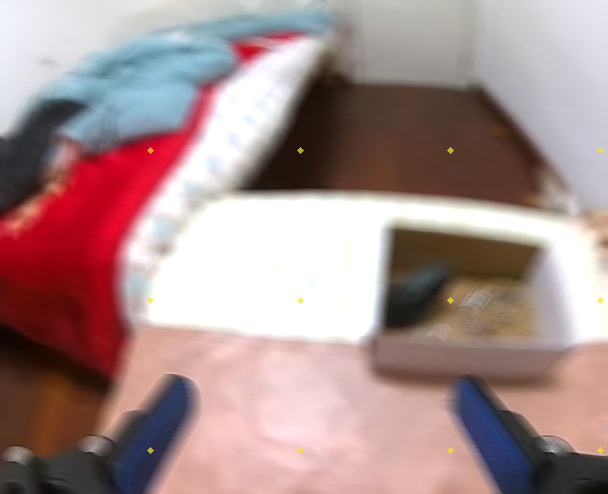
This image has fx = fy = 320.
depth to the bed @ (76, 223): 0.408 m.
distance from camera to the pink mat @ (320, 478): 0.206 m.
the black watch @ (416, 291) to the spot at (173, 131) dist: 0.559 m.
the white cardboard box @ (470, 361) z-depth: 0.220 m.
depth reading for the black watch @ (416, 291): 0.262 m.
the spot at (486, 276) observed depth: 0.307 m.
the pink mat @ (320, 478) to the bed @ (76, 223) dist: 0.481 m.
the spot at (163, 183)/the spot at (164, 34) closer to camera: The spot at (163, 183).
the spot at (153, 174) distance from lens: 0.473 m.
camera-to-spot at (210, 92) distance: 0.723 m.
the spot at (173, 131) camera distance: 0.583 m.
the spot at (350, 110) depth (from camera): 1.738 m.
